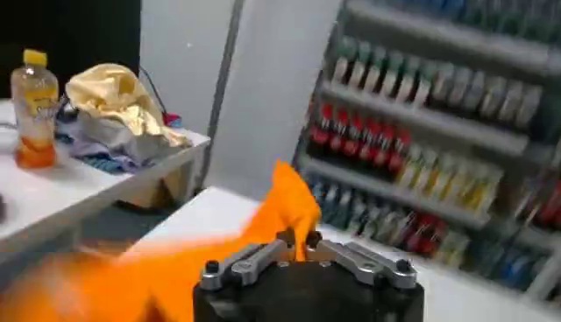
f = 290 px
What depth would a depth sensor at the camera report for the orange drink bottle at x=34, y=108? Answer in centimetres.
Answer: 53 centimeters
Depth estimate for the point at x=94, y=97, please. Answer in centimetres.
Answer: 67 centimeters
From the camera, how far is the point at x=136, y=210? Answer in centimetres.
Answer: 182 centimeters
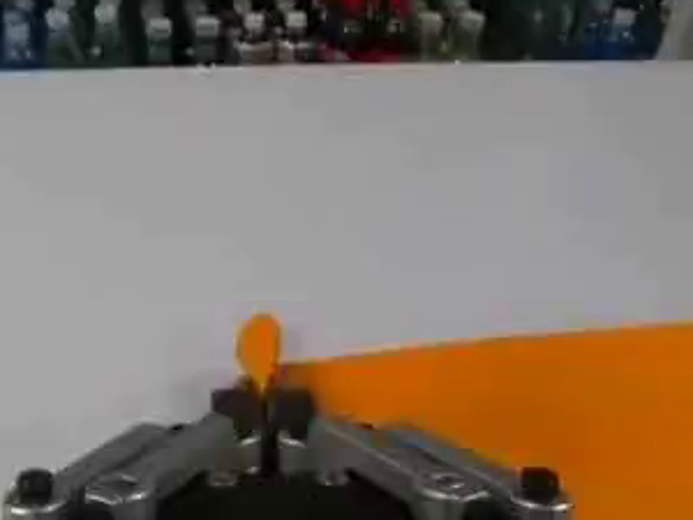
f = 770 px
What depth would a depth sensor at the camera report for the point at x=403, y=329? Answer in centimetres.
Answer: 27 centimeters
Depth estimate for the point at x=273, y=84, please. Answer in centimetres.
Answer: 41 centimeters
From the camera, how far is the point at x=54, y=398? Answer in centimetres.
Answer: 22 centimeters
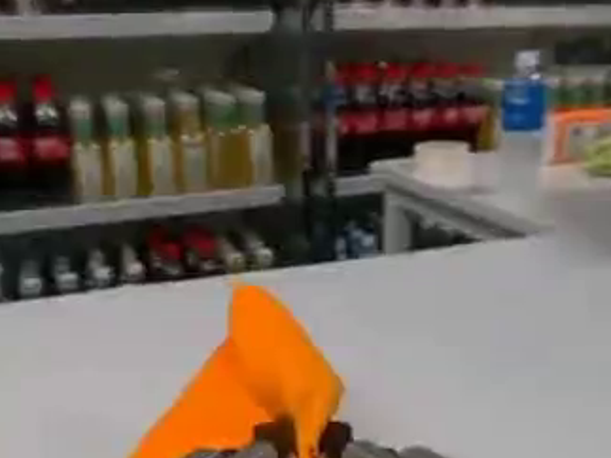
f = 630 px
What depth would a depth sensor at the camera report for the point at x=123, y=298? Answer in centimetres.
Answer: 58 centimeters
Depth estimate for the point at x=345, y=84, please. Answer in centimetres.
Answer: 145 centimeters
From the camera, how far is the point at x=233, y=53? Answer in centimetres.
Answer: 162 centimeters
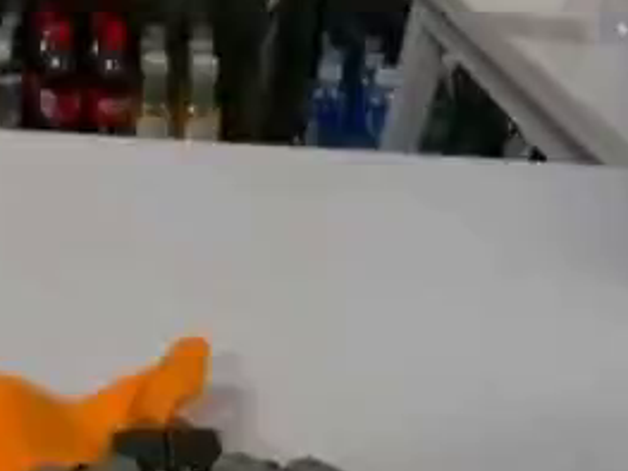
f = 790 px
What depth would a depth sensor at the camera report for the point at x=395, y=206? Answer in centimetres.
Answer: 38 centimeters
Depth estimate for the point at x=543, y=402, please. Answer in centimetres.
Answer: 28 centimeters
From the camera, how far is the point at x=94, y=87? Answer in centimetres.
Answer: 110 centimeters
